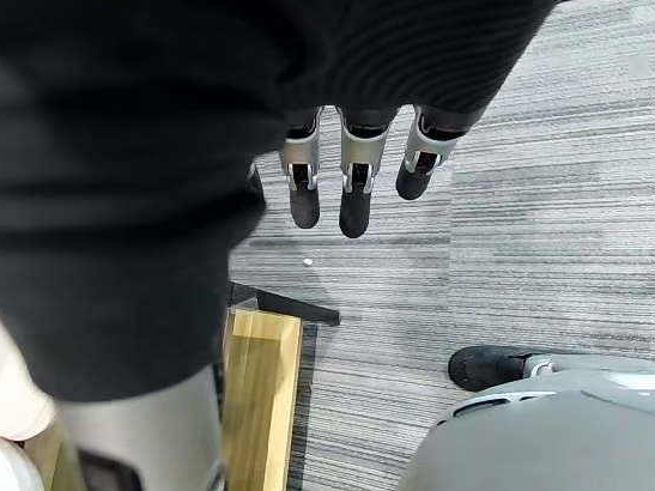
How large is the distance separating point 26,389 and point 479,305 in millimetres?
517

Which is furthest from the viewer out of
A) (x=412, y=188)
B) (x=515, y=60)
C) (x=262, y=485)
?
(x=262, y=485)

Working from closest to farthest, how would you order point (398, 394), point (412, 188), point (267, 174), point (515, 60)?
point (515, 60)
point (412, 188)
point (398, 394)
point (267, 174)

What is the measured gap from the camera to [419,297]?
57.0 centimetres

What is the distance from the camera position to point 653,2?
1.771ft

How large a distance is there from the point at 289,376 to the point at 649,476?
0.466 m

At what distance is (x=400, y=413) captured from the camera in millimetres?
542

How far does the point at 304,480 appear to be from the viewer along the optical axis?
57.2 centimetres

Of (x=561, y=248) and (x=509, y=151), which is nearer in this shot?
(x=561, y=248)

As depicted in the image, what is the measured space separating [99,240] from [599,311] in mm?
591

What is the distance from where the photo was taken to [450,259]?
56.6cm

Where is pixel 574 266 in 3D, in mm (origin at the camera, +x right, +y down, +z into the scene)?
(346, 30, 502)

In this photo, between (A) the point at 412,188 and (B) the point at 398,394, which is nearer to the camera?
(A) the point at 412,188

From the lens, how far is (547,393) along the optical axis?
163 millimetres

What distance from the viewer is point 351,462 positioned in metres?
0.552

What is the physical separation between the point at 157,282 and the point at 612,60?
2.415 feet

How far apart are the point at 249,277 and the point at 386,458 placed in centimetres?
38.4

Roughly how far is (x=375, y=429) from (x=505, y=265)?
1.040 ft

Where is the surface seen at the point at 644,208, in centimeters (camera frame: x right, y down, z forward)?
(43.4, -5.0, 48.5)

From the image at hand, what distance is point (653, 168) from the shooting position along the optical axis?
1.615 feet

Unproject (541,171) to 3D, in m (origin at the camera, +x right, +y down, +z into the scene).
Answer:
(0.327, -0.112, 0.546)

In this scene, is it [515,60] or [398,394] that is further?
[398,394]

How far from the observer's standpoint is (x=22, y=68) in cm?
3.7
